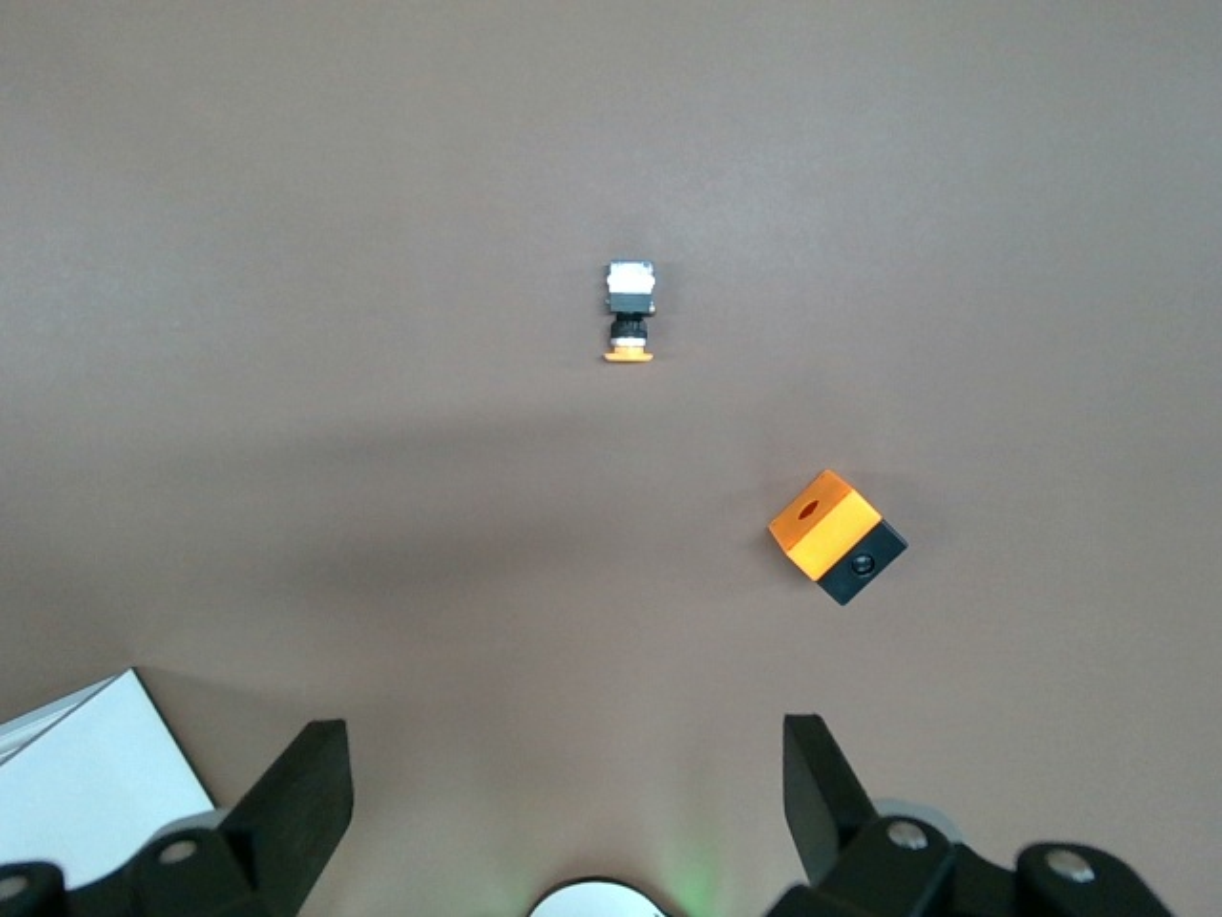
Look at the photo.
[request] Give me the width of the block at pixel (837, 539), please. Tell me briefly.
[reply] About 9 cm across.
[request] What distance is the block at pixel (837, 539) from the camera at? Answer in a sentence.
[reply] The camera is 56 cm from the block at pixel (837, 539).
